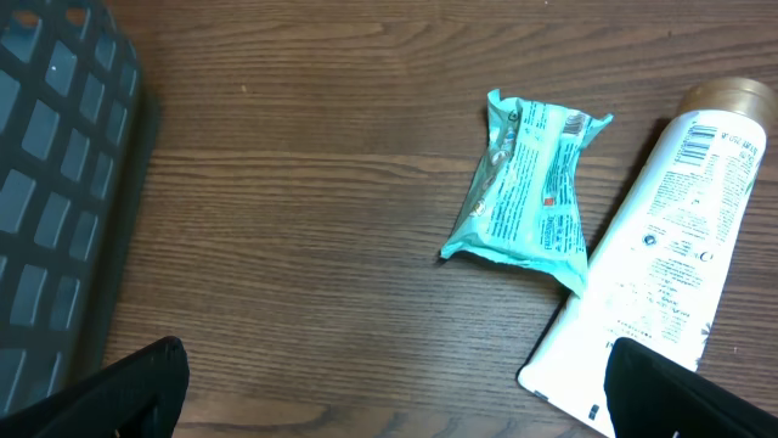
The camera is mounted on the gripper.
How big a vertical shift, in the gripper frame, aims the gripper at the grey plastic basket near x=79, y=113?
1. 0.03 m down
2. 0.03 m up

2

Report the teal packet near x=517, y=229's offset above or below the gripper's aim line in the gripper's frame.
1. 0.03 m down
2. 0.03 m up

1

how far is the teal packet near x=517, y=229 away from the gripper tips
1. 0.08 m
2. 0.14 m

2

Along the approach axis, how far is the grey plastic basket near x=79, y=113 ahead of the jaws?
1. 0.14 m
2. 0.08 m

1

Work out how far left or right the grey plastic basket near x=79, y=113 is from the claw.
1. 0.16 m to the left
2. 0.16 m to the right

1

